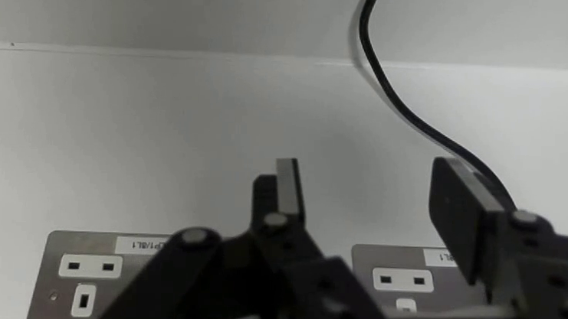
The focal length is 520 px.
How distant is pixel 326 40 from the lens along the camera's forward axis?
1.389 feet

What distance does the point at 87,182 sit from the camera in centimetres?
37.3

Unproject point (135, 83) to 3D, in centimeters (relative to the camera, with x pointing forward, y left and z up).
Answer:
(41.9, 12.1, 6.2)

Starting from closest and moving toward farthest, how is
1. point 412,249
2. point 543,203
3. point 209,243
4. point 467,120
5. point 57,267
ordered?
point 209,243 < point 57,267 < point 412,249 < point 543,203 < point 467,120

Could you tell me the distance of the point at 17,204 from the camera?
0.361m

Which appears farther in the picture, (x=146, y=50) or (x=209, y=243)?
(x=146, y=50)

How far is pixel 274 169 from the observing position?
0.390m

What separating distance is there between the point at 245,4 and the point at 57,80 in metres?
0.166

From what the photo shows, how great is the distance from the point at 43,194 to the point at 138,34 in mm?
146

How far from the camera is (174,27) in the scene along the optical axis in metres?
0.409

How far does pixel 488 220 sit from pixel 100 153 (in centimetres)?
31.4

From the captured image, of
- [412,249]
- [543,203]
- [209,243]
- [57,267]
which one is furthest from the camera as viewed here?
[543,203]

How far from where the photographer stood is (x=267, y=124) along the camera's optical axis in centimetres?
41.0

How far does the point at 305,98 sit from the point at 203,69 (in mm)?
88

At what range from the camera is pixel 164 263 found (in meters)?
0.110

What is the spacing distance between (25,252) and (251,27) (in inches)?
9.06

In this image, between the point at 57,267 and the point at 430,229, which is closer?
the point at 57,267

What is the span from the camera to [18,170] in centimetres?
37.3

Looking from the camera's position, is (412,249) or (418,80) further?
(418,80)

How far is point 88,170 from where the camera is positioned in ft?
1.240

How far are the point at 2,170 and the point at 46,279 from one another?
0.093 meters

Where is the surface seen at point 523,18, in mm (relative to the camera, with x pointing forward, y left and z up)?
(404, -183, 109)

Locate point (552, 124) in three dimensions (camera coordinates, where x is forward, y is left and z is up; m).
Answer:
(0.433, -0.217, 0.029)
